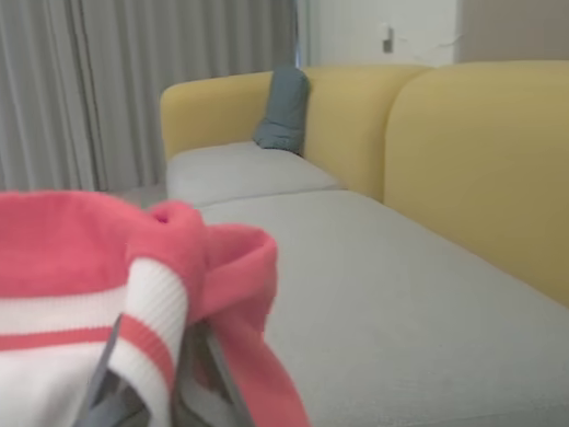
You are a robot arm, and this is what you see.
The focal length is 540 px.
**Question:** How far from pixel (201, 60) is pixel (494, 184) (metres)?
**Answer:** 2.799m

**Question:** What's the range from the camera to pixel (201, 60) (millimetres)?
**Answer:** 3632mm

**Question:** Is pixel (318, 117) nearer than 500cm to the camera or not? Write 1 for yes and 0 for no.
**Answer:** 1

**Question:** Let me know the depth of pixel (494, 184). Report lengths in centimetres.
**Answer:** 117.9cm

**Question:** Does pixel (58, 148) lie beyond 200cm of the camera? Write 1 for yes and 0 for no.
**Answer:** 1

